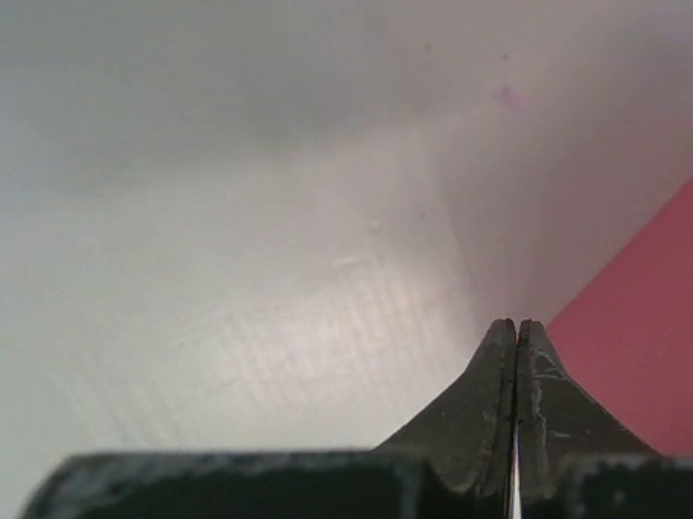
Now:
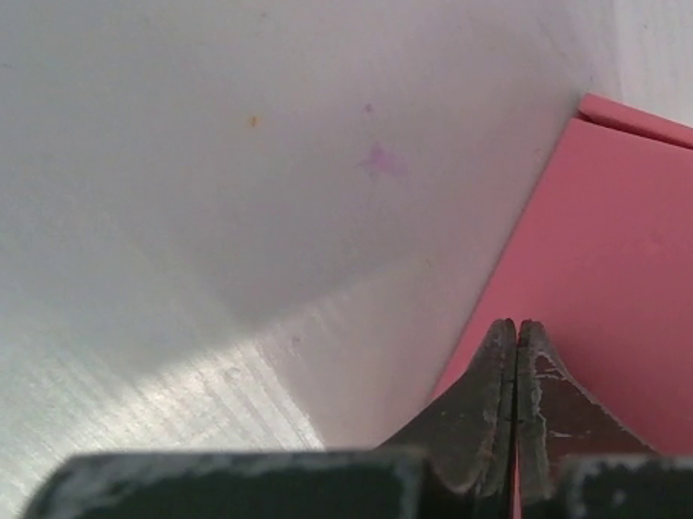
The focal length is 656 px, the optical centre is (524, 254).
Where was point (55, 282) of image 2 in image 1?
[288, 121]
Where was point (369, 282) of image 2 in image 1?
[482, 186]
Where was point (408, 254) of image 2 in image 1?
[515, 174]
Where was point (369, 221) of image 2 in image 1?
[491, 139]
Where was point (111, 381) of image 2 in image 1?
[302, 200]
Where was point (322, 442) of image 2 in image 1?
[424, 302]
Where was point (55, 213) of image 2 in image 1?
[300, 76]
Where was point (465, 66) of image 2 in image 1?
[581, 40]
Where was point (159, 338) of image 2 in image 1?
[337, 180]
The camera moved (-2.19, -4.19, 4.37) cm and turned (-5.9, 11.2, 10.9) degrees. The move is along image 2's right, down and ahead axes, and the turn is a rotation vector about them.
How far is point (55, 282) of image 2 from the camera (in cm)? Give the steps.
Match in image 1: (288, 121)
Lens distortion: small
Without the rotation = (288, 121) rotated by (5.9, -11.2, -10.9) degrees = (91, 98)
Shift in y = 98 - 282 = -184 px
Pixels from centre = 98 - 254 = -156 px
Depth = (focal length × move down - pixels from centre × move ahead) / shift = (656 × (-4.19) - (-156) × 4.37) / (-184) = (-2748.64 - (-681.72)) / (-184) = -2066.92 / (-184) = 11.2 cm
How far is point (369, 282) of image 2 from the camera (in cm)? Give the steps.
Match in image 1: (482, 186)
Lens distortion: small
Without the rotation = (482, 186) rotated by (5.9, -11.2, -10.9) degrees = (329, 136)
Shift in y = 136 - 282 = -146 px
Pixels from centre = 136 - 254 = -118 px
Depth = (focal length × move down - pixels from centre × move ahead) / shift = (656 × (-4.19) - (-118) × 4.37) / (-146) = (-2748.64 - (-515.66)) / (-146) = -2232.98 / (-146) = 15.3 cm
